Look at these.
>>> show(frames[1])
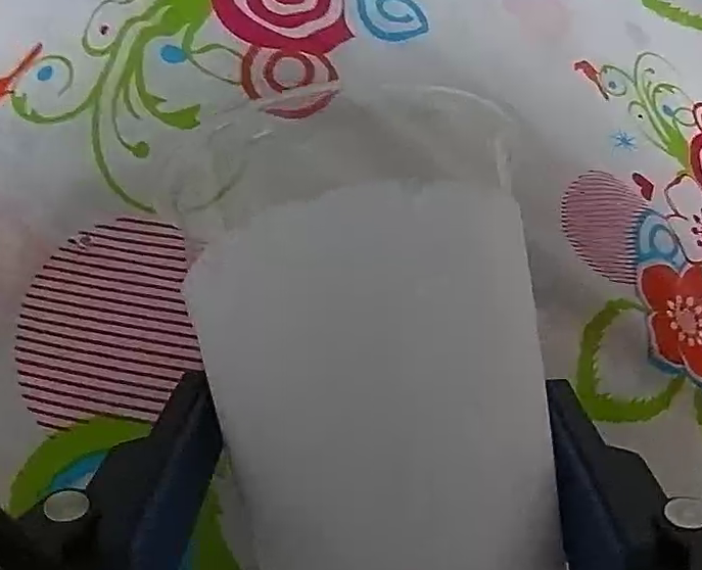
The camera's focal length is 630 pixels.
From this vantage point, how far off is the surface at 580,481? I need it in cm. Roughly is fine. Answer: 9
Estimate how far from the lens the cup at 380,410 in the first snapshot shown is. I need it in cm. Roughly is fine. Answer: 9
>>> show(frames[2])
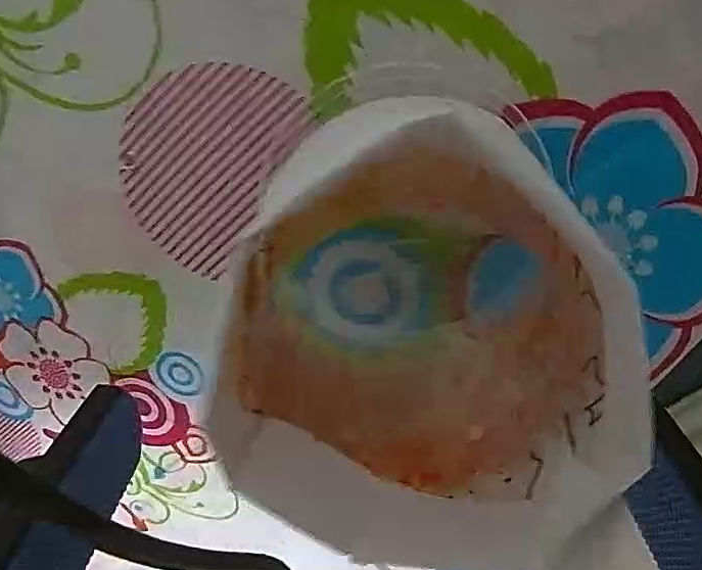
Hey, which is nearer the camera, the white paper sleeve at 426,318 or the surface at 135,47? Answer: surface at 135,47
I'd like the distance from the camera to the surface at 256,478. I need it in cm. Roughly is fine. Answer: 9
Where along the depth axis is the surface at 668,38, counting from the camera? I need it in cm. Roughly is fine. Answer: 14
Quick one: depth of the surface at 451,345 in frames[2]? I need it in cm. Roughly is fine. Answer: 18
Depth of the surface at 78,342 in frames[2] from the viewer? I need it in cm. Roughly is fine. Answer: 18
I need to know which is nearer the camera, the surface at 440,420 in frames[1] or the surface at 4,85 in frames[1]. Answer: surface at 440,420 in frames[1]
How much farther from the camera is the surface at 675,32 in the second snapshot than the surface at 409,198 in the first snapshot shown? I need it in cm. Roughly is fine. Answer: 4
